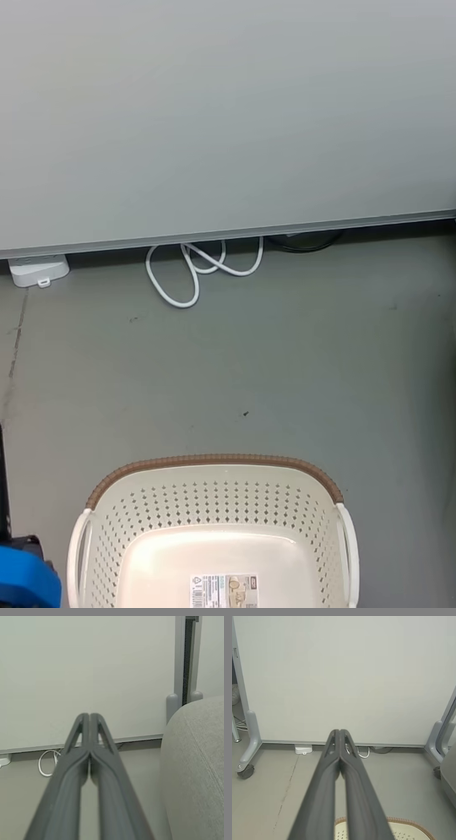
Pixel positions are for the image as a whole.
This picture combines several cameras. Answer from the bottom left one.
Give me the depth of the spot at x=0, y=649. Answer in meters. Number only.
0.653
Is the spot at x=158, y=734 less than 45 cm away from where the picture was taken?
No.
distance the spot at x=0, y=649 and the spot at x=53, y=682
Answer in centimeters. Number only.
19.7
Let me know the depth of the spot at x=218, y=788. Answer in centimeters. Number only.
30.8
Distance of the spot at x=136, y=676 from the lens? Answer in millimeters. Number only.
727
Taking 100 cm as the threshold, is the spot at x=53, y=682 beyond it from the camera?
No.
